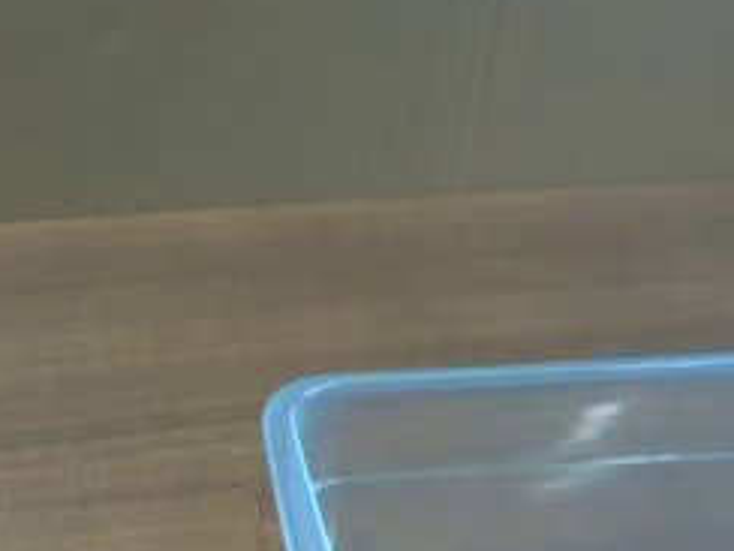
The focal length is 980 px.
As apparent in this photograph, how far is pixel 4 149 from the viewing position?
1.853 ft

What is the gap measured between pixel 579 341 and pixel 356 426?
0.27m

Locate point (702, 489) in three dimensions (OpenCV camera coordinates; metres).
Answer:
(0.099, 0.065, 0.318)

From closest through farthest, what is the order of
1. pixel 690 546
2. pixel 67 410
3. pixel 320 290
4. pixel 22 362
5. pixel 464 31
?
pixel 690 546 < pixel 67 410 < pixel 22 362 < pixel 320 290 < pixel 464 31

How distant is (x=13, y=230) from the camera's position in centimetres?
57.6

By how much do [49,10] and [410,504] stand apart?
38.0 cm

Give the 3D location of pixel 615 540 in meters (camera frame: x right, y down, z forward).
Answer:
(0.076, 0.084, 0.323)

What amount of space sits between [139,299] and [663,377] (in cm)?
29.9

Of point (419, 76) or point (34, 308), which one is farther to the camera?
point (419, 76)

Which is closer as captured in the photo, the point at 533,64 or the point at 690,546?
the point at 690,546

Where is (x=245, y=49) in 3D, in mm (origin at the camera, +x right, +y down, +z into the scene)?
(-73, -132, 581)

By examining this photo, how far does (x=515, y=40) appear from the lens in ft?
2.06

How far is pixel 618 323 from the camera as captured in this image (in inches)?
20.70

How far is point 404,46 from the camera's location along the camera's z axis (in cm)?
60.9

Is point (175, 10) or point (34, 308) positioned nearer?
point (34, 308)

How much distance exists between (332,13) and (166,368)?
0.812 feet

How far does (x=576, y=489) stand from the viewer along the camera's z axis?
30.4 centimetres

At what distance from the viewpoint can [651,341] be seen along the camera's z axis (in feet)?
1.68

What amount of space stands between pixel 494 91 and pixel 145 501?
1.227 ft

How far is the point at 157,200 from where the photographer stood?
1.996ft

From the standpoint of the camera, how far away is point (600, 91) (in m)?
0.66

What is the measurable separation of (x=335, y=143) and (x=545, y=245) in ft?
0.46

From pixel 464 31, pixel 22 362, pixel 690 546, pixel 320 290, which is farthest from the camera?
pixel 464 31
